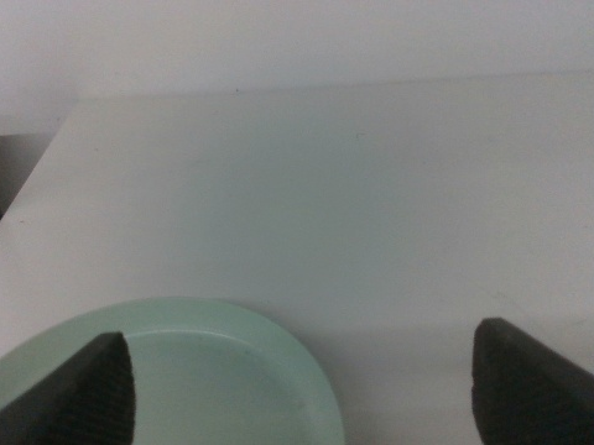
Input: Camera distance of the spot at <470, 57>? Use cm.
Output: approx. 61.4 cm
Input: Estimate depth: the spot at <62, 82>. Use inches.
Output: approx. 23.5 in
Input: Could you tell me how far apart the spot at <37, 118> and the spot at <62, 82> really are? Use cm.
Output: approx. 5.3 cm
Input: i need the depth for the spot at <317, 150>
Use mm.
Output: approx. 506 mm
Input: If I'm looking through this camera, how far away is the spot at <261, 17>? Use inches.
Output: approx. 22.8 in
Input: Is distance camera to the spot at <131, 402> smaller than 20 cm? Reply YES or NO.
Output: YES
